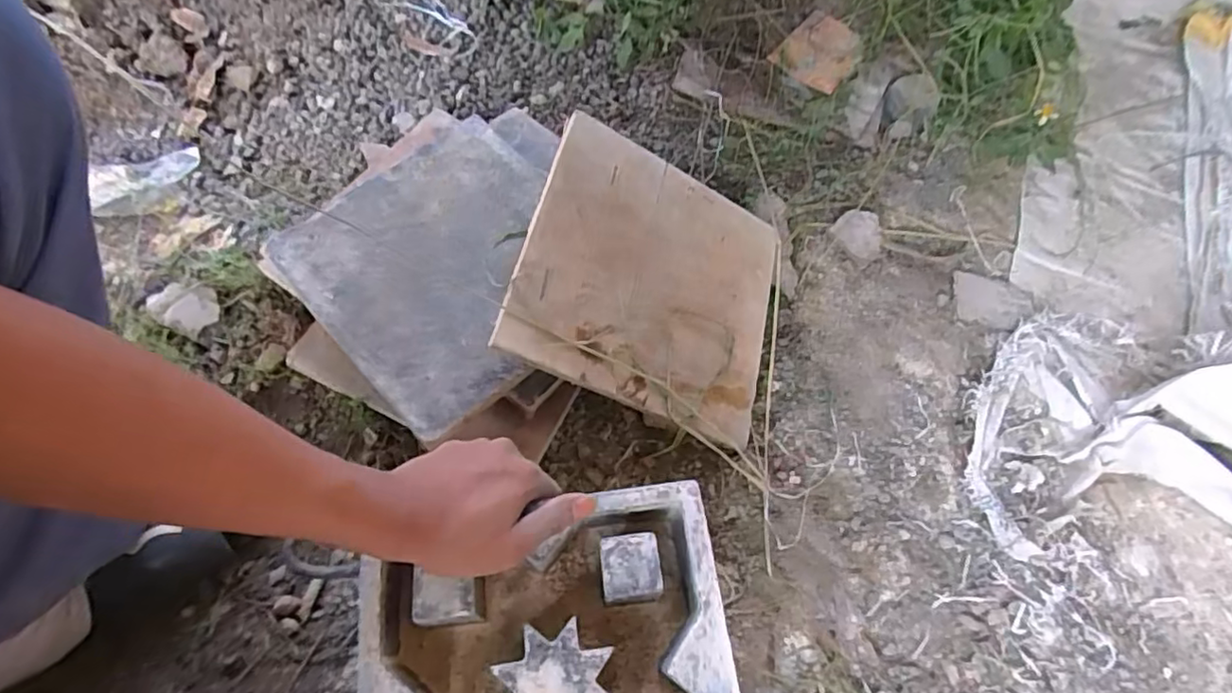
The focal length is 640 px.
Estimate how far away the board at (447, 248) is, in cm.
58.0
